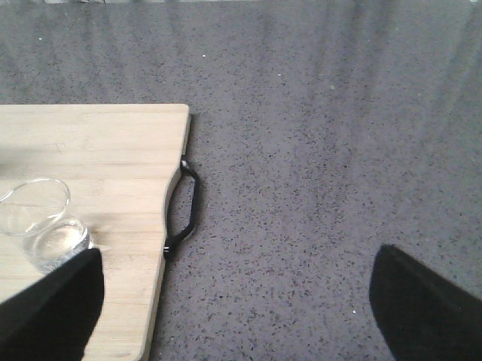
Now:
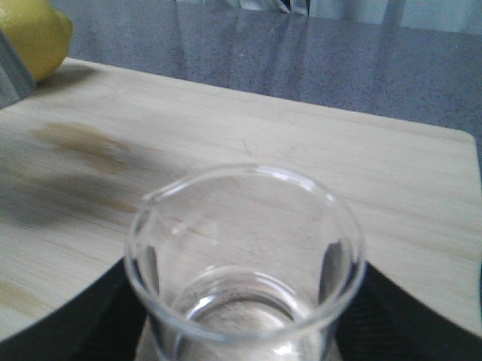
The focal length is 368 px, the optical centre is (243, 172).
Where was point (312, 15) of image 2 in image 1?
[107, 2]
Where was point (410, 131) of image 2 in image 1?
[155, 111]
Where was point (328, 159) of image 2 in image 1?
[107, 142]
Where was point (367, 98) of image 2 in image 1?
[143, 84]
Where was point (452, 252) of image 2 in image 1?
[159, 177]
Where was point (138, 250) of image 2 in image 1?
[1, 221]
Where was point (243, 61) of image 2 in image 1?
[53, 66]
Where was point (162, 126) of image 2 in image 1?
[0, 147]
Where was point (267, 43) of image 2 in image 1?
[71, 43]
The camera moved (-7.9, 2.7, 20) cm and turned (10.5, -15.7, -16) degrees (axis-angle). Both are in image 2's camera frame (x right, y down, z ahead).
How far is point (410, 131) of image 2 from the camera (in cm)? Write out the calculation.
In image 1: (155, 111)
Lens distortion: small
Corrected for the turn = (155, 111) rotated by (-10.5, 15.7, 16) degrees = (267, 172)
Shift in x = 267 - 410 = -143 px
Pixels from centre = 267 - 243 = 24 px
Depth = (focal length * move right - pixels from centre * move ahead) / shift = (368 * (-7.9) - 24 * 20) / (-143) = (-2907.2 - 480) / (-143) = -3387.2 / (-143) = 23.7 cm
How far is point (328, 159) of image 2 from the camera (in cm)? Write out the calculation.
In image 1: (107, 142)
Lens distortion: small
Corrected for the turn = (107, 142) rotated by (-10.5, 15.7, 16) degrees = (216, 188)
Shift in x = 216 - 328 = -112 px
Pixels from centre = 216 - 243 = -27 px
Depth = (focal length * move right - pixels from centre * move ahead) / shift = (368 * (-7.9) - (-27) * 20) / (-112) = (-2907.2 - (-540)) / (-112) = -2367.2 / (-112) = 21.1 cm
